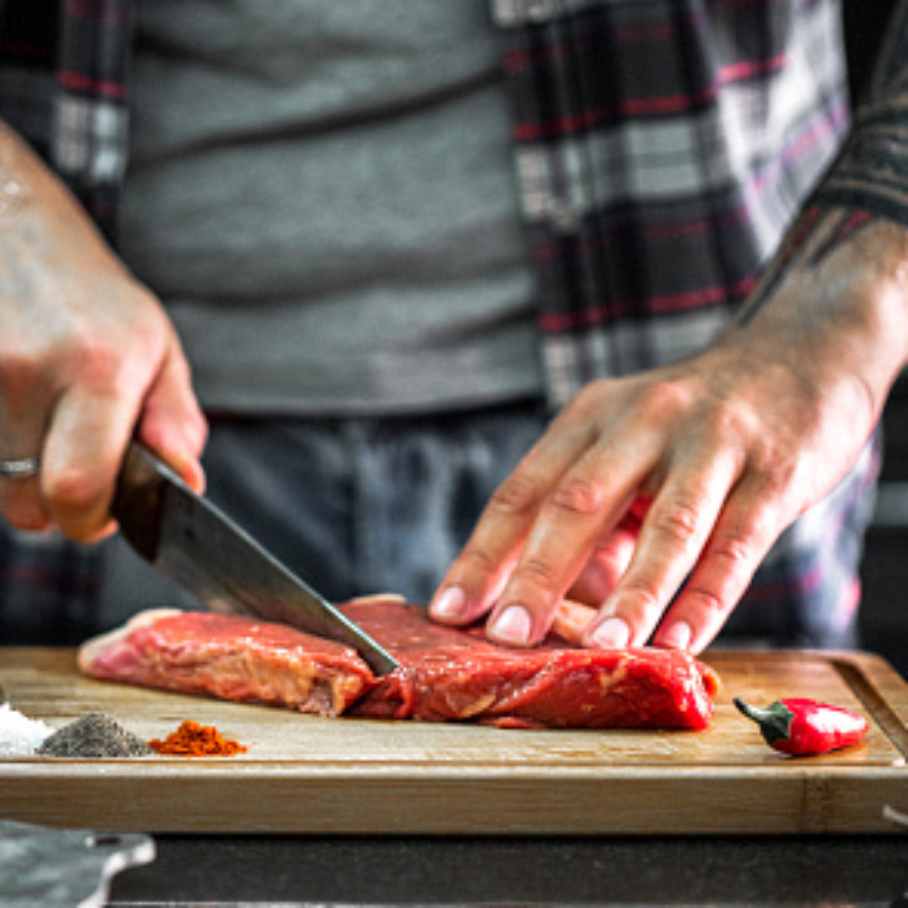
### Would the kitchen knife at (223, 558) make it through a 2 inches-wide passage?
yes

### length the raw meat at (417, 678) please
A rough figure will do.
9 inches

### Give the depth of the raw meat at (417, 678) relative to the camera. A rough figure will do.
34 inches

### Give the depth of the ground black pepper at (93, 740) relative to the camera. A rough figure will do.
31 inches

